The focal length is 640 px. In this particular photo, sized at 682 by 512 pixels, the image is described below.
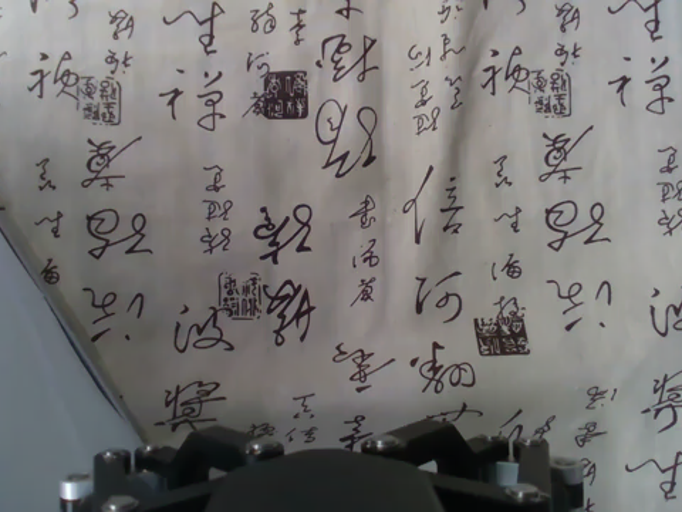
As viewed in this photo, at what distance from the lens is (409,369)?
16.05 inches

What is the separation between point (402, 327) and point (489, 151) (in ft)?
0.419

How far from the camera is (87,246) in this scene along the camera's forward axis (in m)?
0.412

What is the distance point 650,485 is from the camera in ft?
1.337

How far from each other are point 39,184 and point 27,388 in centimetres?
16.0

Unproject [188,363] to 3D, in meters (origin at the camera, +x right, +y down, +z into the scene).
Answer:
(-0.098, 0.068, 0.410)

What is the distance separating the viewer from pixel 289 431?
402mm

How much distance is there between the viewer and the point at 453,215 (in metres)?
0.417

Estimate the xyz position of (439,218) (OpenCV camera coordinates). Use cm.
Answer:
(6.4, -2.4, 41.7)

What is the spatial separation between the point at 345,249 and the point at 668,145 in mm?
221

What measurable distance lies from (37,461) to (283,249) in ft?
0.621

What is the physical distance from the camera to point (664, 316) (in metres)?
0.413

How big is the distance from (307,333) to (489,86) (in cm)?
19.9

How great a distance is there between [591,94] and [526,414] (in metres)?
0.211

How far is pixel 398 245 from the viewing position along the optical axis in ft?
1.366

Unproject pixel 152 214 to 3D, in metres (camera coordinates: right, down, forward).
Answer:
(-0.121, -0.027, 0.413)

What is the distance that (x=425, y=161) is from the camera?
41.5 cm

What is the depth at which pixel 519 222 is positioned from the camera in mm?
420
